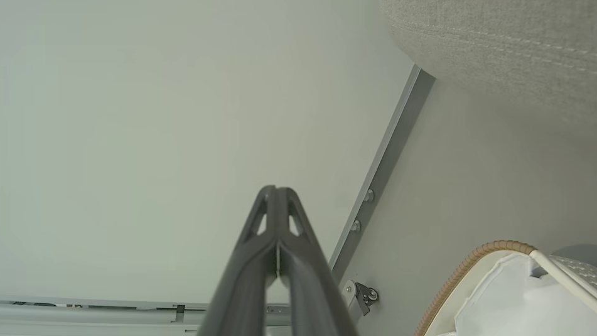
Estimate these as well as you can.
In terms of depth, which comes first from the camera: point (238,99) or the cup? I can't spot any cup.
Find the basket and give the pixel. (469,269)
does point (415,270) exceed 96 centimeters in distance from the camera no
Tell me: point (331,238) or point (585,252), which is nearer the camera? point (585,252)
